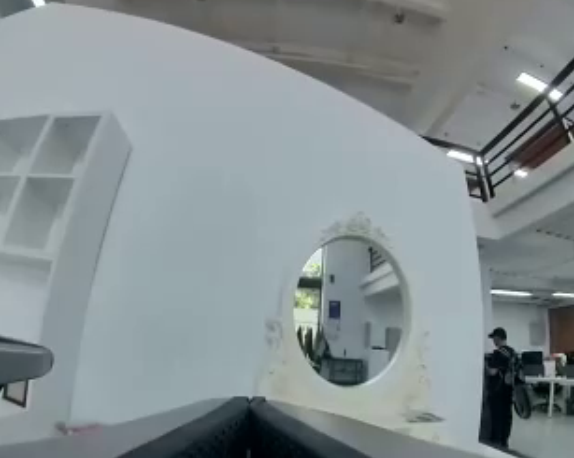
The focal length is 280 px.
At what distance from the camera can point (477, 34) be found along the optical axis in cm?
363.1

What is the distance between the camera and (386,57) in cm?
481.2

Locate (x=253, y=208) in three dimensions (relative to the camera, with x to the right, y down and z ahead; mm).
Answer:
(-137, -86, 1153)

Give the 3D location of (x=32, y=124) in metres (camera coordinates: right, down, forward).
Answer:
(-1.145, -0.515, 0.968)

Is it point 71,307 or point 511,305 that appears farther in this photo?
point 511,305

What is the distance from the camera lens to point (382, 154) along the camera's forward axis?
135.1 cm

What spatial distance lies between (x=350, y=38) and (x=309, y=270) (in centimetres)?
512.5

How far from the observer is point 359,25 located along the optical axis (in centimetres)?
434.9

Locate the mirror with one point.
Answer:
(356,313)

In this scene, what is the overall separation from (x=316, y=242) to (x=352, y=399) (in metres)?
0.59

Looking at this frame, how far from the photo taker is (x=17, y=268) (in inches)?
33.11

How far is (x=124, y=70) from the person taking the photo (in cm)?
140.5

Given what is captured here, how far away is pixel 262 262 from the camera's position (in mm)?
1072

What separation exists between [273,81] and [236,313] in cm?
121.6

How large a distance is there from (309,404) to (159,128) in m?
1.36

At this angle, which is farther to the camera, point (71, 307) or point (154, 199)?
point (154, 199)

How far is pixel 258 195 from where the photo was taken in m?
1.18

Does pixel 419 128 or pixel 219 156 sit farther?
pixel 419 128
